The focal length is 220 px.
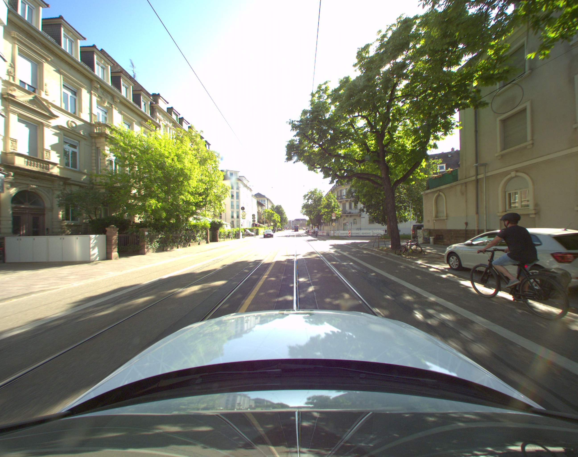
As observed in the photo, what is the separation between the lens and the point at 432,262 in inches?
365

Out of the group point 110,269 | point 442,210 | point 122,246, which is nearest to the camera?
point 110,269

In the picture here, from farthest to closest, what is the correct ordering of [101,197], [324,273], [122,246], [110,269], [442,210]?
[442,210], [122,246], [101,197], [110,269], [324,273]

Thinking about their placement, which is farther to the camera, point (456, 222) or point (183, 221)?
point (183, 221)

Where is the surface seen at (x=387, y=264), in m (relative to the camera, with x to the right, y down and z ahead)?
(3.99, 1.55, 9.11)

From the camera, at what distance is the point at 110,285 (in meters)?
6.31

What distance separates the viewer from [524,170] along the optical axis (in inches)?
386

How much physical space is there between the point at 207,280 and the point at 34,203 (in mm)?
15958

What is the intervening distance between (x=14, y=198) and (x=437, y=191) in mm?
26370

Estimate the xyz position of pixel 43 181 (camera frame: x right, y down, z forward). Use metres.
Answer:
(-15.38, -2.78, 13.35)

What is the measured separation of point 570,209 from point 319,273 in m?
9.89

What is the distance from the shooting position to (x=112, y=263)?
1016 cm

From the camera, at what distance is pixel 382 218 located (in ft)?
95.2

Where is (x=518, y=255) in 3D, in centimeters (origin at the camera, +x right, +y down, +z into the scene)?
(402, 50, 386)

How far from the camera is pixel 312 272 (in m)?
7.46

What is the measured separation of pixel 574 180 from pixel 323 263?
387 inches

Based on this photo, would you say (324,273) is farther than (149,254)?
No

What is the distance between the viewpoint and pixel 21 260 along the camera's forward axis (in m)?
10.4

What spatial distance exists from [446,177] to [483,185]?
10.7ft

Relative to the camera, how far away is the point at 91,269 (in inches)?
349

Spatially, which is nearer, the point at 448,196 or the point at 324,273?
the point at 324,273

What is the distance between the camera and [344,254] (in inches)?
489

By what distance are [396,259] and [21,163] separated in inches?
825
